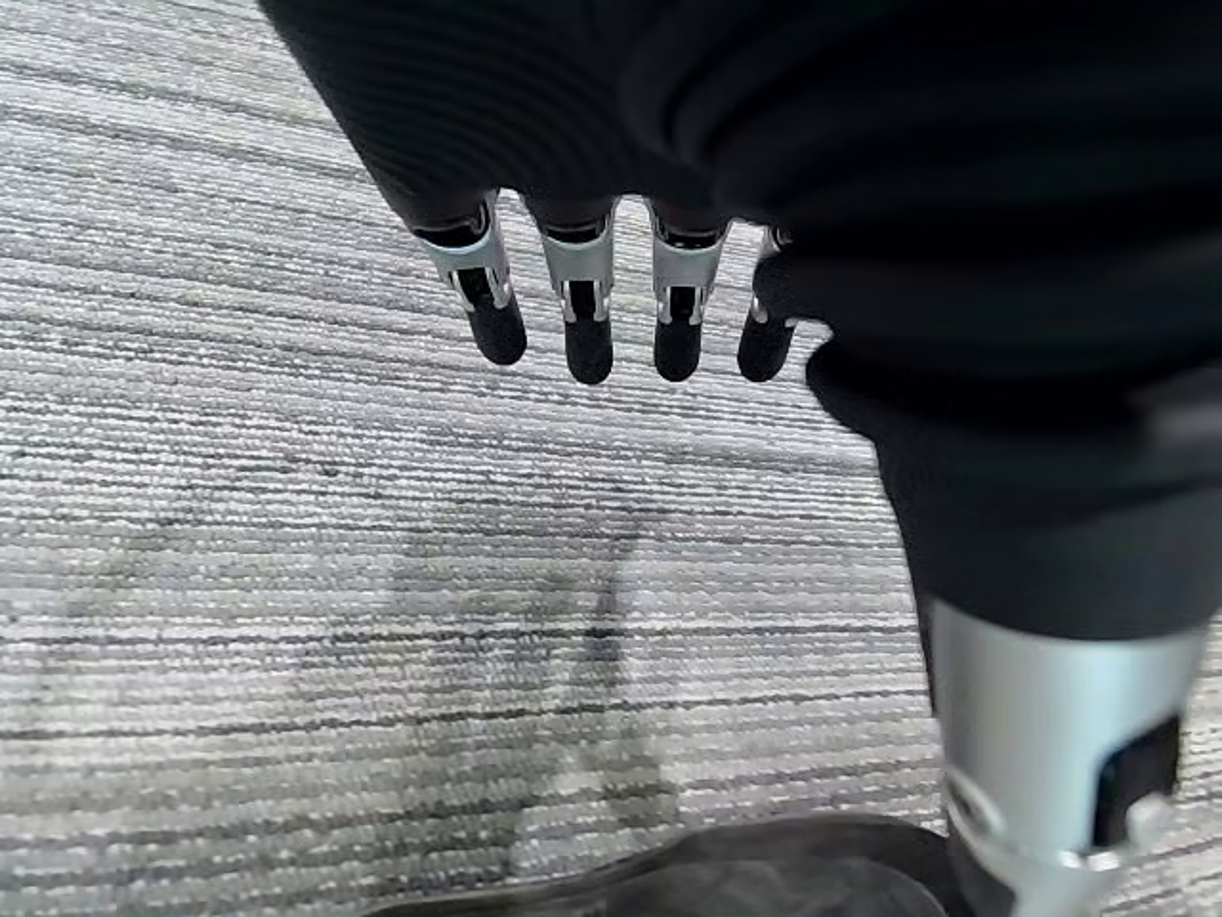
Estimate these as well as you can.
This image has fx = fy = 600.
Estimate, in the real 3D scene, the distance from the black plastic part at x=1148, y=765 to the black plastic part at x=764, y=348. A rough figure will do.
14 centimetres
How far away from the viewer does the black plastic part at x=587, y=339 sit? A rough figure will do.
17 centimetres
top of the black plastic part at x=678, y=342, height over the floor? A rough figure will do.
11 centimetres
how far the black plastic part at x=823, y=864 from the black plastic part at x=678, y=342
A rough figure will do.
17 centimetres
